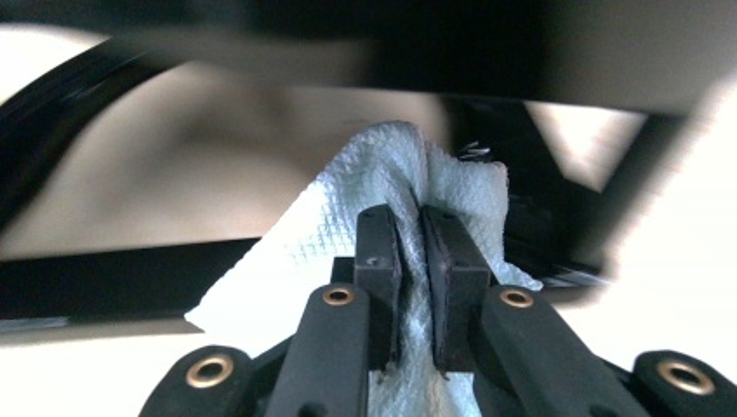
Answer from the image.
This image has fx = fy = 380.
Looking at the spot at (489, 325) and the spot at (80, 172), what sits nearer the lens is the spot at (489, 325).
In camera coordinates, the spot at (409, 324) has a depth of 8.1 cm.
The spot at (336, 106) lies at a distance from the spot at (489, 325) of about 15.7 cm.
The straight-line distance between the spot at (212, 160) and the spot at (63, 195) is 6.8 cm.
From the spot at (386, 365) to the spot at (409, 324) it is 1.0 cm.
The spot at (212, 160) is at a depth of 17.9 cm.
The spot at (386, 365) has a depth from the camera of 7.8 cm.
